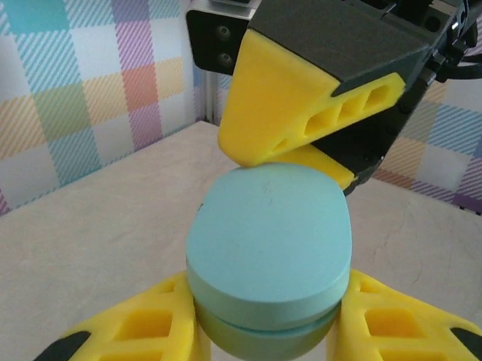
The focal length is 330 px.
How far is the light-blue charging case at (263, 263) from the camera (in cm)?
7.3
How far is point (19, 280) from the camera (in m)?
0.421
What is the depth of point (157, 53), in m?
0.727
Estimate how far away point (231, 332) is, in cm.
7.0
